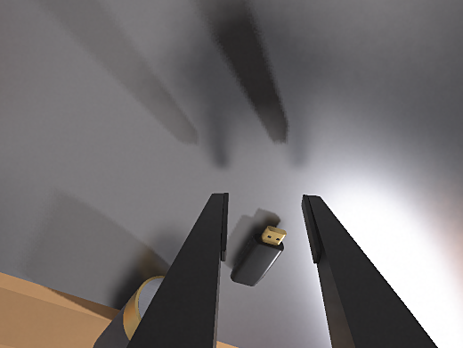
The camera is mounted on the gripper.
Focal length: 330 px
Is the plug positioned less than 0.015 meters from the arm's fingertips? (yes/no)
no

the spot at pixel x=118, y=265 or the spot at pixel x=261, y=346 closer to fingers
Should be the spot at pixel x=118, y=265.

